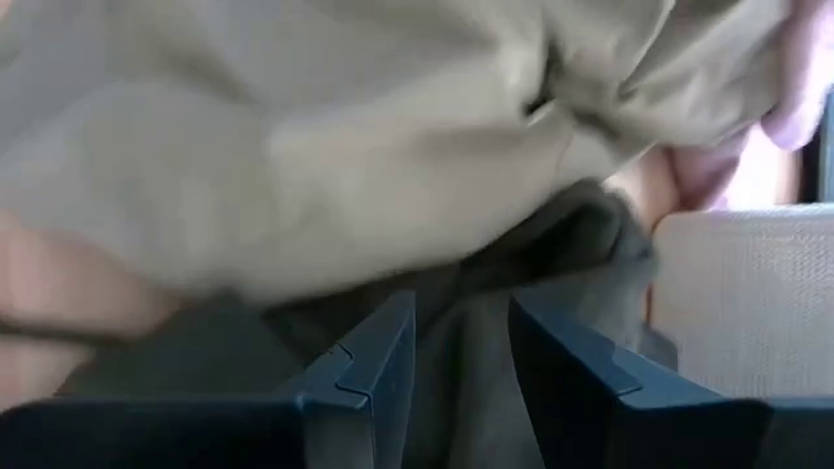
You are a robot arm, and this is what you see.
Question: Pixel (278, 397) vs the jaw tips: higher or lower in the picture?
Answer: Lower.

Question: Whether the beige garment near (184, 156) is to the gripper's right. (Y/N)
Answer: N.

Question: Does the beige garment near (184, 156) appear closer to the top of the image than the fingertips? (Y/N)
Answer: Y.

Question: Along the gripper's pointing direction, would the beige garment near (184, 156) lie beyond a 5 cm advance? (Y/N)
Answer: Y.

